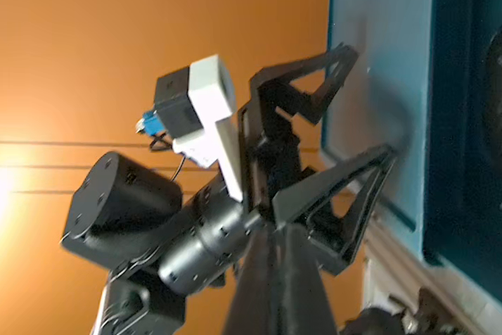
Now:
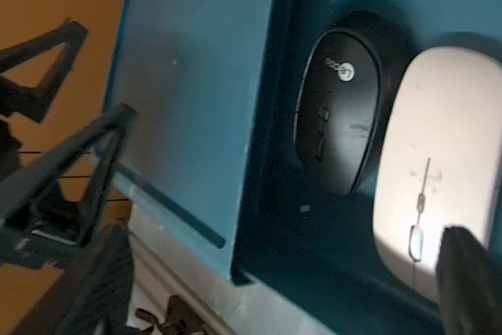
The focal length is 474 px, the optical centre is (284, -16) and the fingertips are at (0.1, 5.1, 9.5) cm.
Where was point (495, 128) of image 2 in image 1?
out of view
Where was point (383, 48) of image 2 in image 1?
out of view
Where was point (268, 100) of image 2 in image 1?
[456, 98]
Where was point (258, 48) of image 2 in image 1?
[425, 55]
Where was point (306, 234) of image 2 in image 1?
out of view
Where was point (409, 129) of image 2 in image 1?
out of view
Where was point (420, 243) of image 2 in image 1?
out of view
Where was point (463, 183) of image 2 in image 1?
out of view
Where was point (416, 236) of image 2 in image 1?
out of view
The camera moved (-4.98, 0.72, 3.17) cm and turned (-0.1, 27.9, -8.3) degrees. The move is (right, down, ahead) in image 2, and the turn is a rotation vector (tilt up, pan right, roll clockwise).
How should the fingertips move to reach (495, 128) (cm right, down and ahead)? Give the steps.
Same point in image 1: out of view, so can't triangulate
Estimated depth ≈ 21.2 cm
Right of the camera ≈ 9.4 cm
Down from the camera ≈ 6.0 cm
Offset = (right, down, depth) - fingertips = (9.4, 6.0, 21.2) - (0.1, 5.1, 9.5) = (9.3, 0.9, 11.7) cm
Between the fingers? no
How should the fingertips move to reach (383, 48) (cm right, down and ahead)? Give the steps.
Same point in image 1: out of view, so can't triangulate
Estimated depth ≈ 26.0 cm
Right of the camera ≈ 5.4 cm
Down from the camera ≈ 3.3 cm
Offset = (right, down, depth) - fingertips = (5.4, 3.3, 26.0) - (0.1, 5.1, 9.5) = (5.3, -1.8, 16.5) cm
Between the fingers? no
